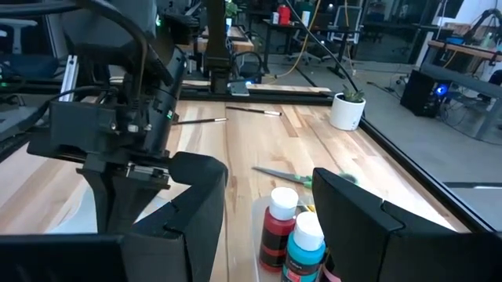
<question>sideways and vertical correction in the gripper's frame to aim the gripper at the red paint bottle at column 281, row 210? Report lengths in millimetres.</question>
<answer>You'd move 18 millimetres right and 92 millimetres down.</answer>
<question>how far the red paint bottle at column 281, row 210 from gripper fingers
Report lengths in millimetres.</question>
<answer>142 millimetres in a straight line.</answer>
